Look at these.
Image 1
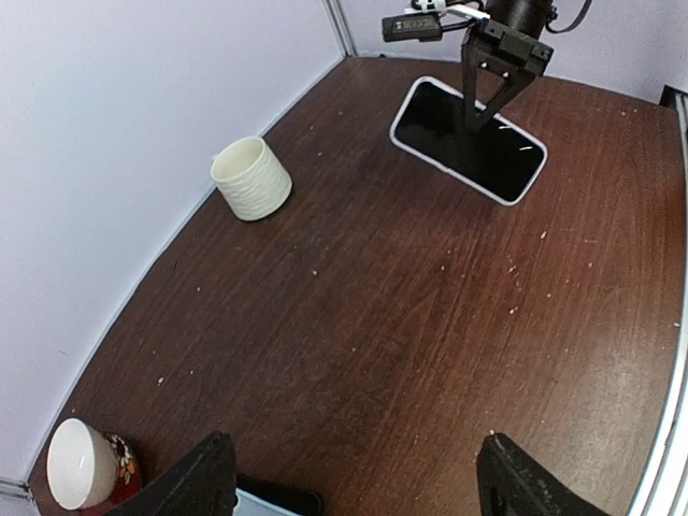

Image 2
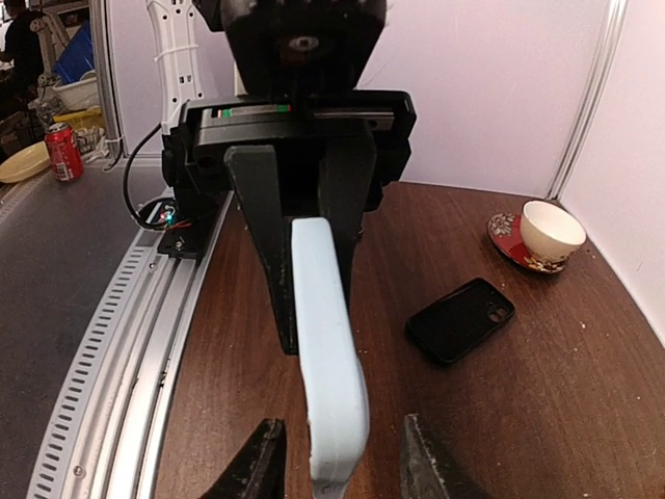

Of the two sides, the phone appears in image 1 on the right.
